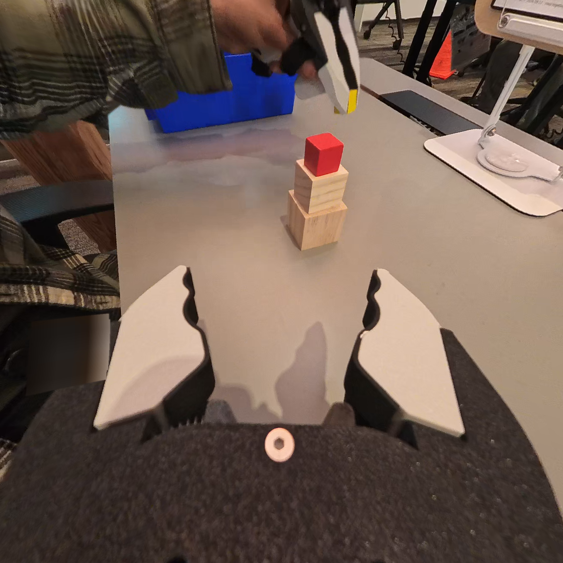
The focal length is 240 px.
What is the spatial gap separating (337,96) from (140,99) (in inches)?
10.25

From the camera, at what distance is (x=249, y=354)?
0.216m

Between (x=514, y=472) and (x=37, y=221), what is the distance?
578 mm

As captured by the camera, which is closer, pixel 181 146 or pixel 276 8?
pixel 276 8

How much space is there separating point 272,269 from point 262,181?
17.0 centimetres

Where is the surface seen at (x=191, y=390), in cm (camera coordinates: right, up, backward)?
(-2.6, -3.1, -6.7)

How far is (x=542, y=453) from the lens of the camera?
17.7cm

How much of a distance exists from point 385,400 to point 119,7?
40.8cm

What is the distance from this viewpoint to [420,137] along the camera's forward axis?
45.5 centimetres

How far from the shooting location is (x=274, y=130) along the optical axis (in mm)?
462

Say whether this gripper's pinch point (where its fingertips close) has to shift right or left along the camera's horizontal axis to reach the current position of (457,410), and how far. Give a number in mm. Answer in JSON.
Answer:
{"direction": "right", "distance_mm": 45}

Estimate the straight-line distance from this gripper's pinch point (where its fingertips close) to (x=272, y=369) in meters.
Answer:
0.109

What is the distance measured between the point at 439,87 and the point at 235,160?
11.920 feet

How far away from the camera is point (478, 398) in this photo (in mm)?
63

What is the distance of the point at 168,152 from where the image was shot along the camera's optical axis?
409 mm

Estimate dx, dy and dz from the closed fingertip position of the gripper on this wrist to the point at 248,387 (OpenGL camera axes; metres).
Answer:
(-0.028, -0.099, -0.056)

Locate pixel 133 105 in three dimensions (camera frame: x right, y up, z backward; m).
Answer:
(-0.203, 0.242, -0.324)

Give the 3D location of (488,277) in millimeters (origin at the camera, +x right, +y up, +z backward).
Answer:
(235, 4, -268)

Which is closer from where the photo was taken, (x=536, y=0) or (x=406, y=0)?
(x=536, y=0)

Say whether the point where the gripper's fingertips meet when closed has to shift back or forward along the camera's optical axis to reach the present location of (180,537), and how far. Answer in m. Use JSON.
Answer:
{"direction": "back", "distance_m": 0.106}

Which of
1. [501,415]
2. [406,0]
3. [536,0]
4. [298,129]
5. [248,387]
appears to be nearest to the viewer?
[501,415]

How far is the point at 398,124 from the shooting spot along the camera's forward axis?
48.5 centimetres

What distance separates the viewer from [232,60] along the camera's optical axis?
1.281ft

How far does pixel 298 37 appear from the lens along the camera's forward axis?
250 millimetres

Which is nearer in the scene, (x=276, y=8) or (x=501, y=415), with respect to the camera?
(x=501, y=415)

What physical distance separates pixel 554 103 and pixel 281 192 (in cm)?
206.8

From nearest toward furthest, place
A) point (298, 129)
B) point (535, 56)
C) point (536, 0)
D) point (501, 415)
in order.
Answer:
point (501, 415) → point (536, 0) → point (298, 129) → point (535, 56)
